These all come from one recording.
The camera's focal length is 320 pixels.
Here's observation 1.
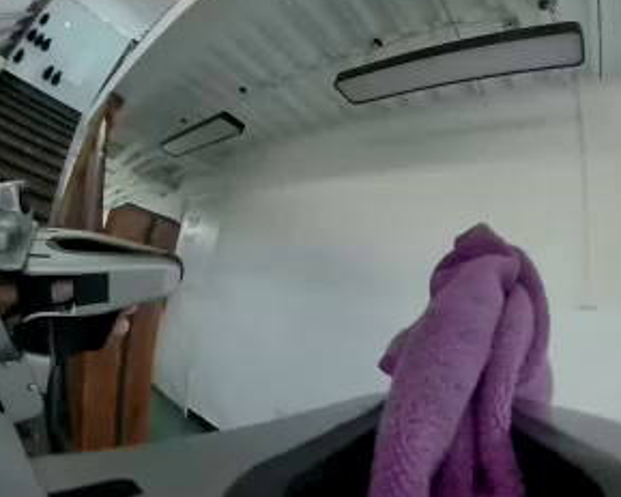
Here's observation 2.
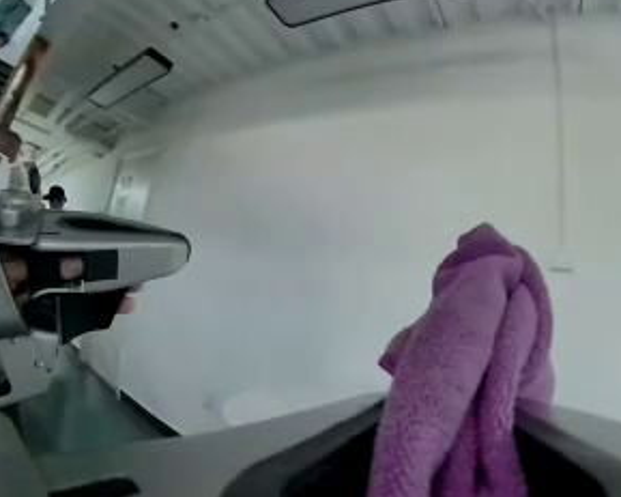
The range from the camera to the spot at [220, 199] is 81.0 in.
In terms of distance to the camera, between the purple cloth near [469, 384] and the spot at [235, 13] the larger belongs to the spot at [235, 13].
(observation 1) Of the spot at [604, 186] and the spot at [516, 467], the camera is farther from the spot at [604, 186].
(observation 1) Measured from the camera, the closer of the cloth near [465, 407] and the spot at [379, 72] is the cloth near [465, 407].
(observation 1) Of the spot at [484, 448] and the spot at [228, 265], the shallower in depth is the spot at [484, 448].
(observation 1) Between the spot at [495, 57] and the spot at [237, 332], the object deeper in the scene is the spot at [237, 332].
